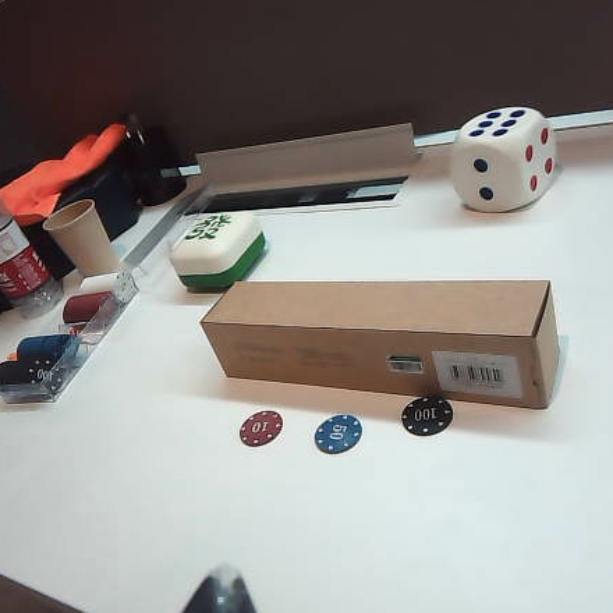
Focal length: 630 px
Which way is the white barcode label from the gripper, left or right? Answer in a sentence. To line up with the white barcode label, the gripper must shift right.
How much more forward travel do the fingers need to be level with the rectangular box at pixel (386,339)? [centimeters] Answer in a sentence. The along-axis distance from the fingertips to the rectangular box works out to 34.6 centimeters.
Must the end effector translate rightward to align with the rectangular box? Write 1 for yes and 0 for no. 1
The white barcode label: how far in front of the fingers, along the direction the hand points? [centimeters] Answer in a sentence. Measured along the approach axis, the fingertips are short of the white barcode label by 31.7 centimeters.
Compute the lateral displacement of the blue chip at pixel (340,433) from the center of the fingertips. [centimeters] Answer in a sentence. Taken left-right from the claw, the blue chip at pixel (340,433) is located 4.8 centimeters to the right.
Fingertips: closer than 24 centimeters to the red chip at pixel (262,428)? Write 1 for yes and 0 for no. 0
Estimate the distance from the camera to the blue chip at pixel (340,433). [centimeters] Answer in a sentence. In this image, the depth of the blue chip at pixel (340,433) is roughly 49.7 centimeters.
